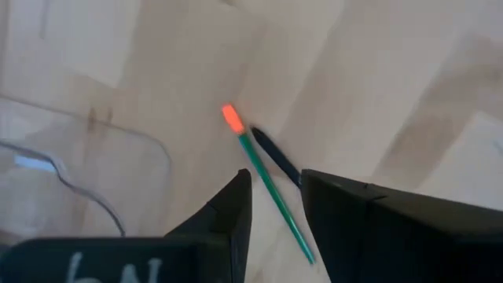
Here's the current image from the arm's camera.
fingertips to the black pen at [274, 157] (centimeters) = 11
